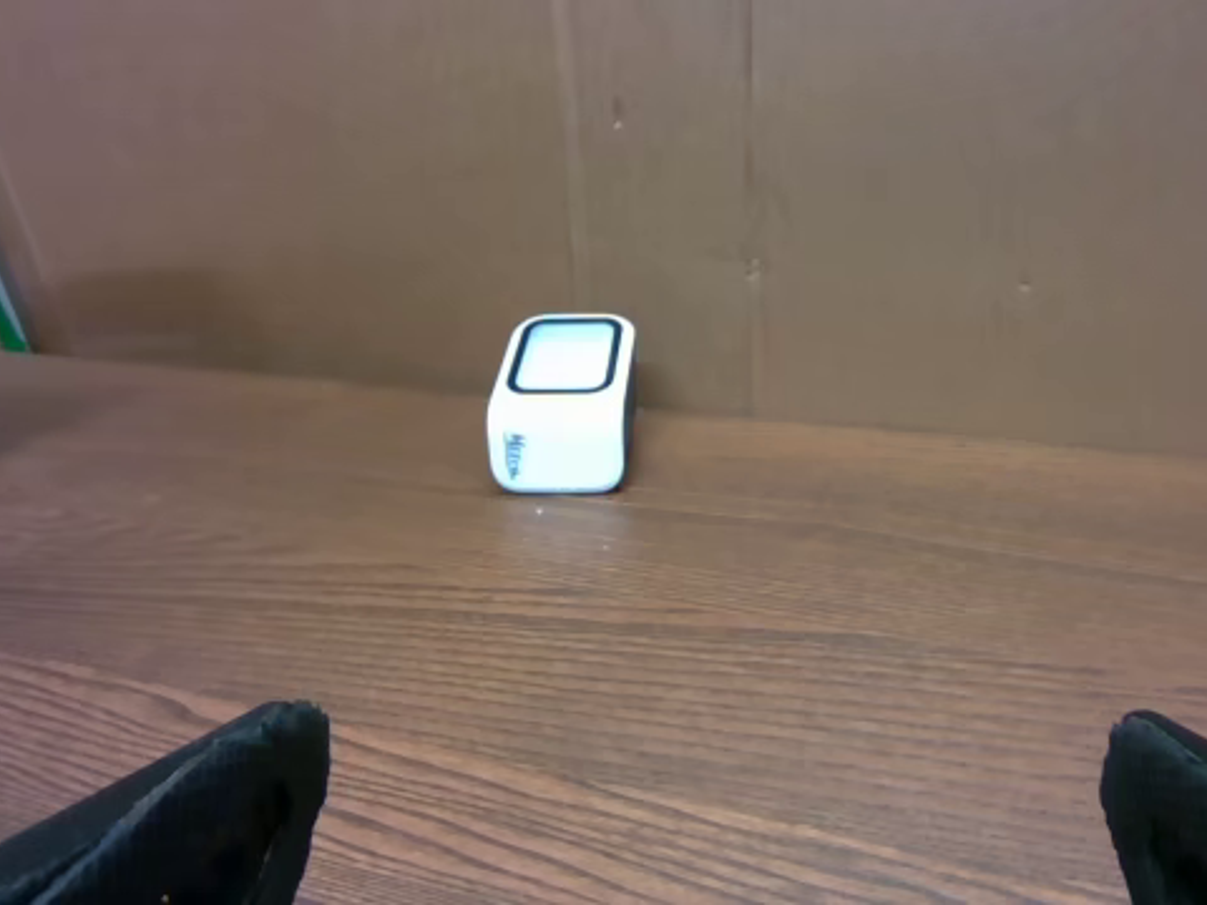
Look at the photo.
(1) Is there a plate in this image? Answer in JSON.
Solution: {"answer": false}
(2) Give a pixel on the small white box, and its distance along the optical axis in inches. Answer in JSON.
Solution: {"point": [567, 405], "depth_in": 20.8}
